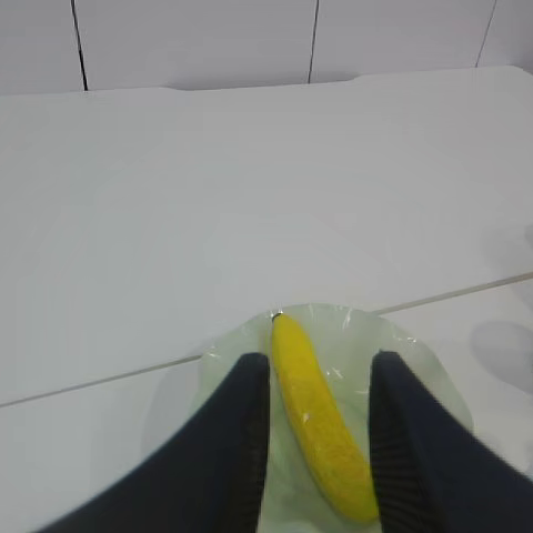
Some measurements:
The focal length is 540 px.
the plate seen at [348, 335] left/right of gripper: right
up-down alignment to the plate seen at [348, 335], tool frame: 0.182 metres down
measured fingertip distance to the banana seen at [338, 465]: 0.306 metres
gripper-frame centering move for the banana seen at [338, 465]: 0.016 metres right, 0.217 metres down
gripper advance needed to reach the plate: 0.339 metres
